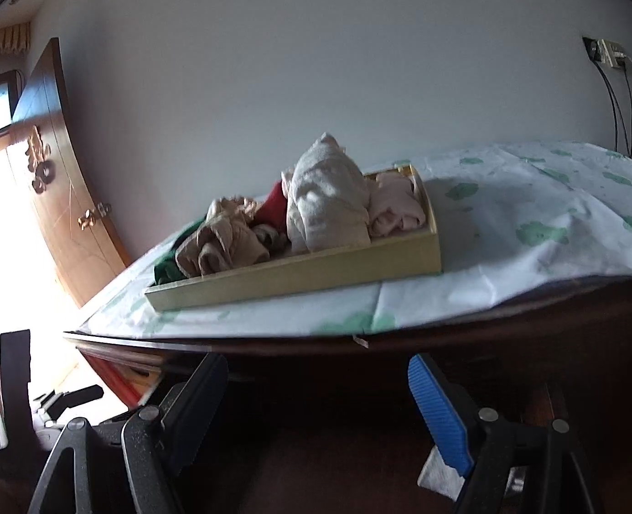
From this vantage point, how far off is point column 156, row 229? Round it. 92 cm
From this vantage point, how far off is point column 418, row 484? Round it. 15 cm
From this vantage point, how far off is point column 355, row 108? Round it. 59 cm
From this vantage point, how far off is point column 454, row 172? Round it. 39 cm
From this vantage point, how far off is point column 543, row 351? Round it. 12 cm
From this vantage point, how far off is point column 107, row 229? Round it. 87 cm
